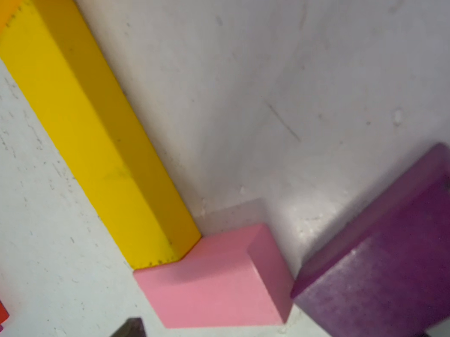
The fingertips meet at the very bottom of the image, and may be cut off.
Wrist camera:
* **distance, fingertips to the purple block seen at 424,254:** 0.056 m.
